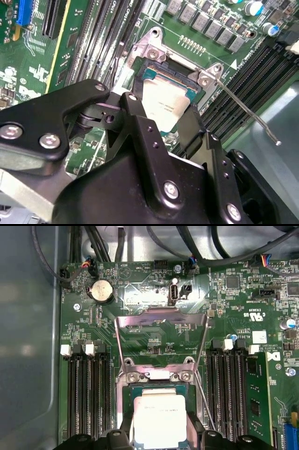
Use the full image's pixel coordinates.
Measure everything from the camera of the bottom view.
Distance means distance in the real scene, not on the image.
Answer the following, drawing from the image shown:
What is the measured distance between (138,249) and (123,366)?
122 mm

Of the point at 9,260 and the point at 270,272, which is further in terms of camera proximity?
the point at 270,272

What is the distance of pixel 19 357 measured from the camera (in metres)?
0.119

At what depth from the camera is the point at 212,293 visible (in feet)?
0.571

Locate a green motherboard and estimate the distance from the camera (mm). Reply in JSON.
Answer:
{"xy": [154, 338], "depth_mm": 170}

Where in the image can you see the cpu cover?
(161, 319)

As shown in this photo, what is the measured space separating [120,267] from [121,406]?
0.129 metres

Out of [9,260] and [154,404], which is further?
[154,404]

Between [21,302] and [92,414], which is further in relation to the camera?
[92,414]

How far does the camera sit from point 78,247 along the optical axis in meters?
0.192

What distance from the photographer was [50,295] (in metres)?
0.160

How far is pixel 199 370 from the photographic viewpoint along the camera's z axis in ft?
0.547

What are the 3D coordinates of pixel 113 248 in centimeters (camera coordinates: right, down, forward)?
(-3.8, -9.7, 19.5)

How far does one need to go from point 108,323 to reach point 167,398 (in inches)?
3.32

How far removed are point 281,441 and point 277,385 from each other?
0.161 ft

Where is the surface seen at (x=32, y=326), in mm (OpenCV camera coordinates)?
(-86, -10, 134)

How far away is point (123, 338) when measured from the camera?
0.557 ft

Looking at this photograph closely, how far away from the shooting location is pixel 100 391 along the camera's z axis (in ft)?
0.537

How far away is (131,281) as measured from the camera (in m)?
0.175
